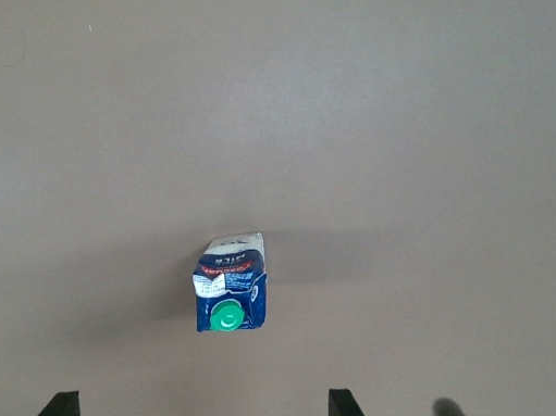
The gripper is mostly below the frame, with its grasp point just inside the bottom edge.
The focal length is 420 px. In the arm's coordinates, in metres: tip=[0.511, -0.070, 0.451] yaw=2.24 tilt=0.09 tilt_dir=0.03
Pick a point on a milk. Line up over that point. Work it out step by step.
Milk: pixel (230, 284)
Going straight down, the gripper lands at: (237, 227)
Gap right in the image ≈ -0.002 m
Gap up in the image ≈ -0.028 m
Image right, in the arm's axes = (cos(yaw), sin(yaw)) = (cos(2.24), sin(2.24)) = (-0.620, 0.784)
Image up, in the arm's axes = (-sin(yaw), cos(yaw)) = (-0.784, -0.620)
Move = gap right × image right + gap up × image up = -0.002 × (-0.620, 0.784) + (-0.028) × (-0.784, -0.620) = (0.023, 0.016) m
Target = tip + move = (0.511, -0.070) + (0.023, 0.016) = (0.534, -0.054) m
Distance to move = √(0.023² + 0.016²) = 0.028 m
Already lined up (within 0.02 m)? 0.028 ≥ 0.02, so no
